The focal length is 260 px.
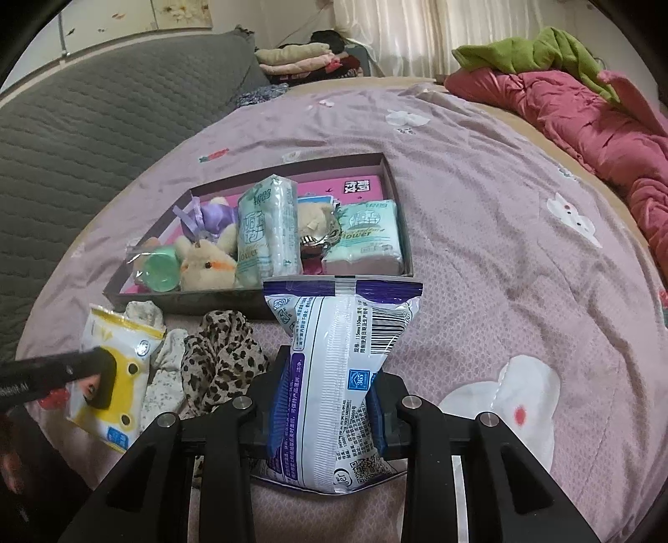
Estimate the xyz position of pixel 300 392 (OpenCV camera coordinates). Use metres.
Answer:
(-0.011, 0.040, 0.091)

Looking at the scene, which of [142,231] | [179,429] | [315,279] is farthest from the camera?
[142,231]

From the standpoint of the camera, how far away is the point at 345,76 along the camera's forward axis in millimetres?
1357

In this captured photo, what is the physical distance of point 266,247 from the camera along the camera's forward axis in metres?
0.162

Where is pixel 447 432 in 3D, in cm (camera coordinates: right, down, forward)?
(3.5, 4.3, 6.1)

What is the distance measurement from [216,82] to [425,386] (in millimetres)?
1430

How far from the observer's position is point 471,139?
0.357 meters

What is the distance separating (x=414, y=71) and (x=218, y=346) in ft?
9.336

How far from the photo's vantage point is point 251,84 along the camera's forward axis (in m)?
1.139

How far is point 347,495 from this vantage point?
10.2cm

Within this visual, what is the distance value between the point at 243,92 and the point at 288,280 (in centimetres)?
151.4

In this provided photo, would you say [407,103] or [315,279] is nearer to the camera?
[315,279]

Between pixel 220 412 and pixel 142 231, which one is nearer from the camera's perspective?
pixel 220 412

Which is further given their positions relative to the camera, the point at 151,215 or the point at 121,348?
the point at 151,215

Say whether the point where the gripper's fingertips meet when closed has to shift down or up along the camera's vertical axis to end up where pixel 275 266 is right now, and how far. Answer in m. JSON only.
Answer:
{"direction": "up", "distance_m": 0.049}

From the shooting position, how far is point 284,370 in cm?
9.6

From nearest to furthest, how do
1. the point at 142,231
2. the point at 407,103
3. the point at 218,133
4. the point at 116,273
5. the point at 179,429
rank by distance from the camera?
1. the point at 179,429
2. the point at 116,273
3. the point at 142,231
4. the point at 407,103
5. the point at 218,133

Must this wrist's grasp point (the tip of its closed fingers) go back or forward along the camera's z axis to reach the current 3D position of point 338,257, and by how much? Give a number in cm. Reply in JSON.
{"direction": "forward", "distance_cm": 3.8}

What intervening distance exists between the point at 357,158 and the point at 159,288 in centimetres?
27.3

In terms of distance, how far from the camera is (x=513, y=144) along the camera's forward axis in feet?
1.069

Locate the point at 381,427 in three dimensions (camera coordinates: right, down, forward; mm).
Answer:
(16, 44, 71)

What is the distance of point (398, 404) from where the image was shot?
7.7 cm

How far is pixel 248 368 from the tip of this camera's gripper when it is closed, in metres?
0.050

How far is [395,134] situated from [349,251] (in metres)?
0.325

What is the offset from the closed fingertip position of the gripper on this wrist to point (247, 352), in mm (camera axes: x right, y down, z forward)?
(-49, 2, 14)

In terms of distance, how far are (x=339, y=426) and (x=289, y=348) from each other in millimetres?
39

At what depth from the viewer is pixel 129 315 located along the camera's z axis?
0.537ft
